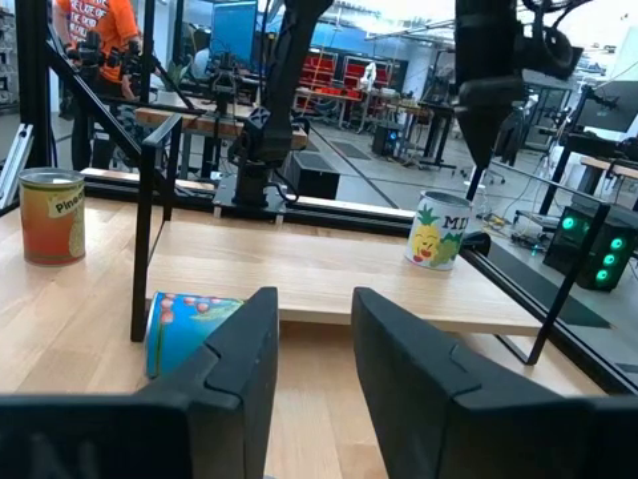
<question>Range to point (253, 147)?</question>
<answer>0.71 m</answer>
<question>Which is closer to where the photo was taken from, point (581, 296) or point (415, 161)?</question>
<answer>Point (581, 296)</answer>
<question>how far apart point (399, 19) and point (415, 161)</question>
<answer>1.30 m</answer>
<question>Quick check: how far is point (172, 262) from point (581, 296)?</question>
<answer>3.19 m</answer>
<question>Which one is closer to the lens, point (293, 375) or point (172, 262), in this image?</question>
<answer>Point (293, 375)</answer>
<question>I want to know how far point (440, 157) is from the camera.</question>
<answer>4.04 m</answer>
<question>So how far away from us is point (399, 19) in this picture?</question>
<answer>4.03 m</answer>
